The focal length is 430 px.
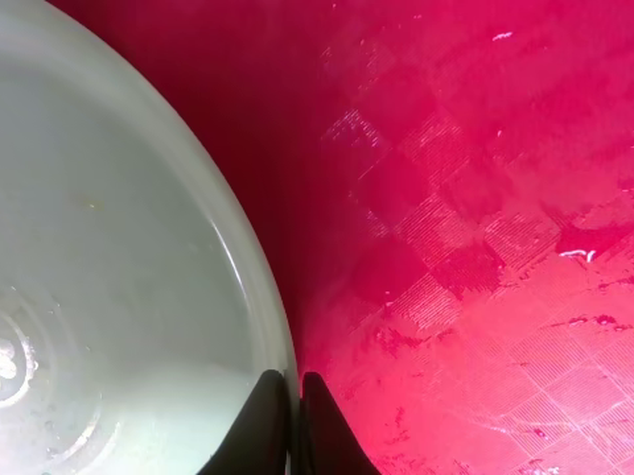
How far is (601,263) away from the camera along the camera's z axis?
0.311ft

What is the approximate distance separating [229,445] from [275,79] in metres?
0.07

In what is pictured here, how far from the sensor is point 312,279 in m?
0.10

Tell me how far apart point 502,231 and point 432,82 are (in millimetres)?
35

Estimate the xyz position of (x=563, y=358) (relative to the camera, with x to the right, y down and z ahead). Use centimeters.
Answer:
(5.6, 2.7, 10.0)

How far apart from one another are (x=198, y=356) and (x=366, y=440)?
48 mm

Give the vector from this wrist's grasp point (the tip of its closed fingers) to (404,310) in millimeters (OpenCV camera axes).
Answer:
(27, -17, 7)

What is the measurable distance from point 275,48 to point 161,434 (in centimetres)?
10.2

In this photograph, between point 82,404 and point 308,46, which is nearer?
point 308,46

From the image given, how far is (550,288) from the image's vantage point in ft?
0.32

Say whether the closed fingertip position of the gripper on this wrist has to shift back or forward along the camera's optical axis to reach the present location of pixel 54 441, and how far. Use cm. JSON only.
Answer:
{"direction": "forward", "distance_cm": 2.1}

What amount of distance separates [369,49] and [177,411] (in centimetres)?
10.0

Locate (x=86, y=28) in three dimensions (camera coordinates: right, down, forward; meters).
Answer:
(-0.054, -0.049, 0.096)

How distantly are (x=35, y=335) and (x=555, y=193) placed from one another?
0.435ft

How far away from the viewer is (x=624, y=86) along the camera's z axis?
8.7 centimetres

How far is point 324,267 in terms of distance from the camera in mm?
102

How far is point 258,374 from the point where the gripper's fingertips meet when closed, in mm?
14

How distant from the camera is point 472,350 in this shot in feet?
0.34

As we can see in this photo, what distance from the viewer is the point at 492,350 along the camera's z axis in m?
0.10

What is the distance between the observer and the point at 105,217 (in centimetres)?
10.1

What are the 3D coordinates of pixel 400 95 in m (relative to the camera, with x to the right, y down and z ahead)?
(0.018, -0.030, 0.092)

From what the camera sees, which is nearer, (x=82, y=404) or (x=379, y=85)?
(x=379, y=85)

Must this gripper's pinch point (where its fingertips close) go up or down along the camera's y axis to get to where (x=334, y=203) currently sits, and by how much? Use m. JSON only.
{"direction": "up", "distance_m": 0.042}

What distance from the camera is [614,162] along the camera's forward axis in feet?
0.30
